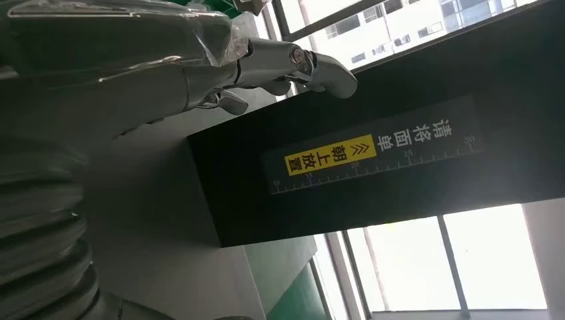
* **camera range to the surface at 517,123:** 20.9 cm.
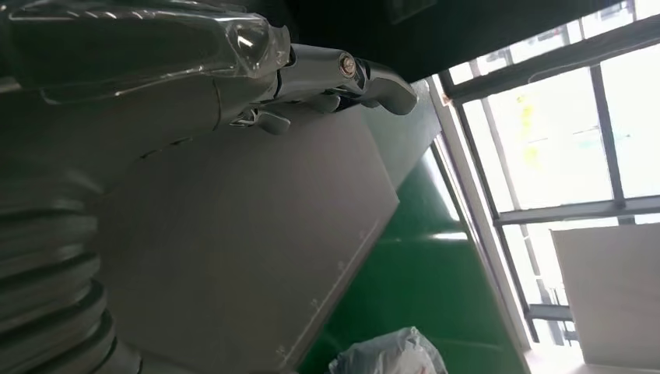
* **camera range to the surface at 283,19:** 30.3 cm.
